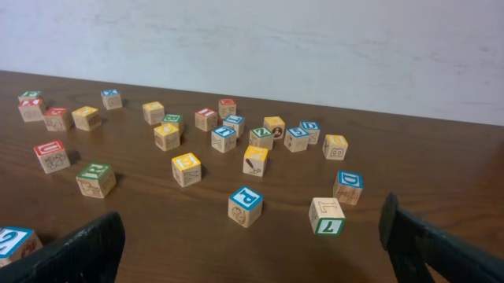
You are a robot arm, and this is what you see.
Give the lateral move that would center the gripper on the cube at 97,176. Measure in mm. left 185 millimeters
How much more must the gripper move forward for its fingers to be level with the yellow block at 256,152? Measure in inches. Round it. approx. 10 inches
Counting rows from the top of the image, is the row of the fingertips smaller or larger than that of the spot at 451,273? smaller
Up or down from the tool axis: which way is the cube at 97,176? down
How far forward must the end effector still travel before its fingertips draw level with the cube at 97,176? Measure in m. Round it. approx. 0.19 meters
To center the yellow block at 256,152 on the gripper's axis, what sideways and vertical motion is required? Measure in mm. right 8 millimeters and down 100 millimeters
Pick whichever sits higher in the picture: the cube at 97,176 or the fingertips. the cube at 97,176
